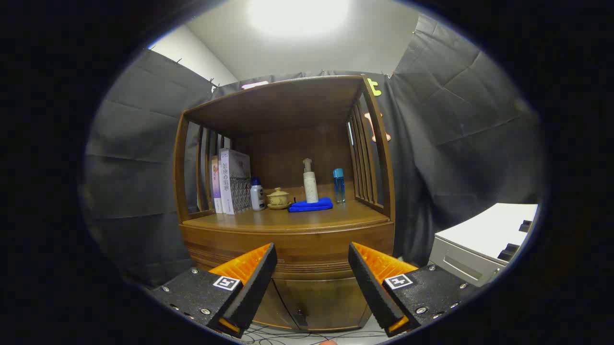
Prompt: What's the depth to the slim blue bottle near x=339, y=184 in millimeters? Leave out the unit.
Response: 556

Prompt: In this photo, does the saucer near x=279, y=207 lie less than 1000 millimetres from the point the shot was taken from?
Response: yes

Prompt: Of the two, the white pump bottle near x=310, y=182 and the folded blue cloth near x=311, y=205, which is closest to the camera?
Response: folded blue cloth

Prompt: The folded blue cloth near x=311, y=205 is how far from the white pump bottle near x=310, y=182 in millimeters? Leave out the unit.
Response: 118

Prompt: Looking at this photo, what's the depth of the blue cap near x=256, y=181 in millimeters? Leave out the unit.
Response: 550

